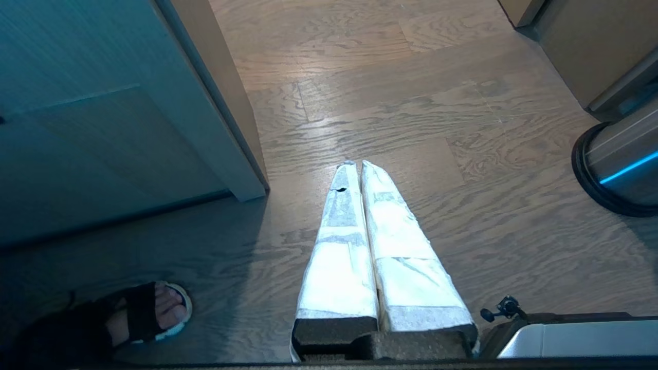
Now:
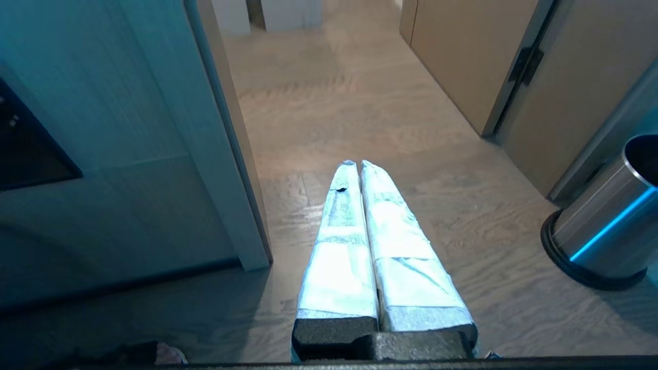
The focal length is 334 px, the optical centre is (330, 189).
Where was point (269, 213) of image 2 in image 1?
[262, 132]
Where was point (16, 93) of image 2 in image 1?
out of view
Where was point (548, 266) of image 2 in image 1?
[575, 191]
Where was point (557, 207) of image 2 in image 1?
[597, 121]
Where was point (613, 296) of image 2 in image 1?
[640, 223]
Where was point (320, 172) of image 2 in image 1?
[319, 80]
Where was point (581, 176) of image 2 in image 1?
[638, 84]
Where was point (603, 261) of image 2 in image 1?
[643, 189]
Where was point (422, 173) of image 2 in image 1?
[440, 79]
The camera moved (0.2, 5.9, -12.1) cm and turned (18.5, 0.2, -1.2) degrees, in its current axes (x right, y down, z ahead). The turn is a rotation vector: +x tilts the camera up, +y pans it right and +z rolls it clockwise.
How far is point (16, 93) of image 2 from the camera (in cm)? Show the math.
Same point in image 1: out of view, so can't triangulate
Depth ~ 40.7 cm
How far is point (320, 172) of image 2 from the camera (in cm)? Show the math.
Same point in image 1: (319, 80)
Lens distortion: small
With the camera's turn undone = (319, 80) rotated by (-18.5, -0.2, 1.2) degrees = (319, 191)
Disparity in y = 191 - 172 = 19 px
Pixels from centre = 191 - 189 = 2 px
Depth = (focal length * move down - pixels from centre * move ahead) / disparity = (334 * 5.9 - 2 * (-12.1)) / 19 = (1970.6 - (-24.2)) / 19 = 1994.8 / 19 = 105.0 cm
